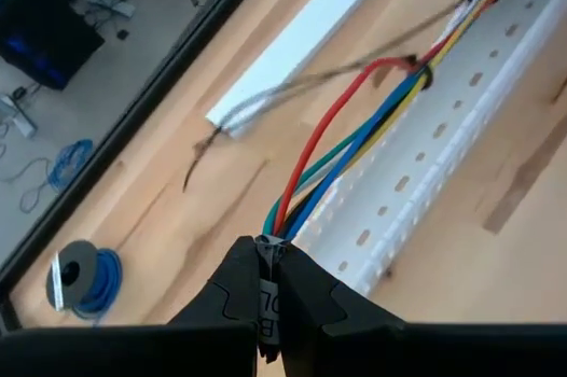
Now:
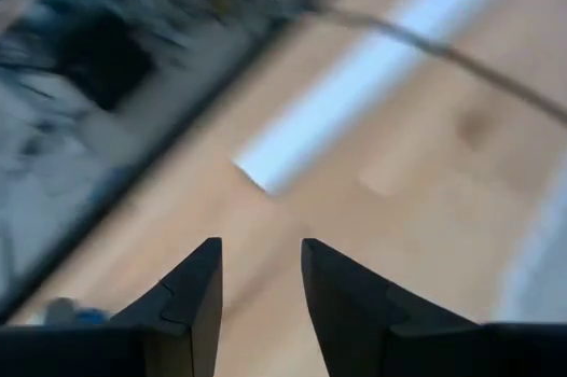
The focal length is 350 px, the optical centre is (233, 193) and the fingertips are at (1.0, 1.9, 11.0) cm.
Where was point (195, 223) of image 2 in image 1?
[178, 168]
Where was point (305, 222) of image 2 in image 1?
[266, 155]
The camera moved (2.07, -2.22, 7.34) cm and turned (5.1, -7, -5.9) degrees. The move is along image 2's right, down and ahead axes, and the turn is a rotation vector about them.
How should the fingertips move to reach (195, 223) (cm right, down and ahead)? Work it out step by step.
Match in image 1: (178, 168)
Lens distortion: small
Without the rotation = (178, 168) rotated by (-5.1, 7, 5.9) degrees = (222, 196)
Shift in x = 222 - 195 = 27 px
Pixels from centre = 222 - 233 = -11 px
Depth = (focal length * move right - pixels from centre * move ahead) / shift = (350 * 2.07 - (-11) * 7.34) / 27 = (724.5 - (-80.74)) / 27 = 805.24 / 27 = 29.8 cm
Right of the camera = (x - centre x) * depth / focal length = (195 - 233) * 29.8 / 350 = -3.2 cm
Down from the camera = (y - centre y) * depth / focal length = (223 - 193) * 29.8 / 350 = 2.6 cm
Offset = (right, down, depth) - fingertips = (-3.2, 2.6, 29.8) - (1.0, 1.9, 11.0) = (-4.2, 0.7, 18.8) cm
Between the fingers? no
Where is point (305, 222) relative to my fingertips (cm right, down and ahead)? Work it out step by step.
Match in image 1: (266, 155)
Lens distortion: small
Without the rotation = (266, 155) rotated by (-5.1, 7, 5.9) degrees = (312, 192)
Shift in y = 192 - 222 = -30 px
Pixels from centre = 192 - 193 = -1 px
Depth = (focal length * move down - pixels from centre * move ahead) / shift = (350 * (-2.22) - (-1) * 7.34) / (-30) = (-777 - (-7.34)) / (-30) = -769.66 / (-30) = 25.7 cm
Right of the camera = (x - centre x) * depth / focal length = (305 - 233) * 25.7 / 350 = 5.3 cm
Down from the camera = (y - centre y) * depth / focal length = (222 - 193) * 25.7 / 350 = 2.1 cm
Offset = (right, down, depth) - fingertips = (5.3, 2.1, 25.7) - (1.0, 1.9, 11.0) = (4.3, 0.2, 14.7) cm
Between the fingers? no
